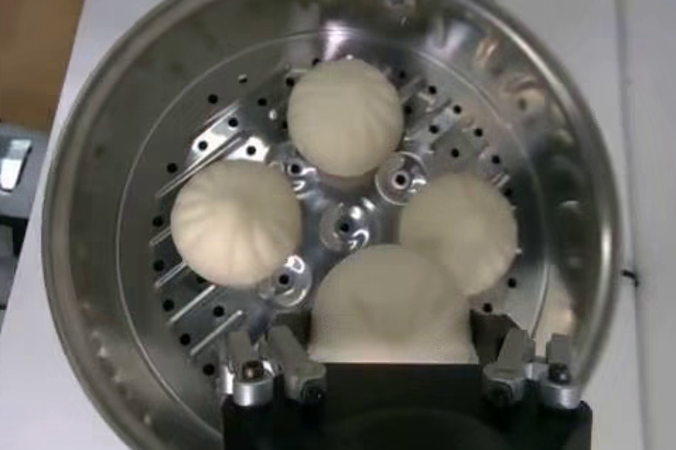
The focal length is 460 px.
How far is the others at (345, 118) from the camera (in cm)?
28.2
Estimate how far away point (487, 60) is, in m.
0.301
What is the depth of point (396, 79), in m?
0.338
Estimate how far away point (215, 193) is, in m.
0.248
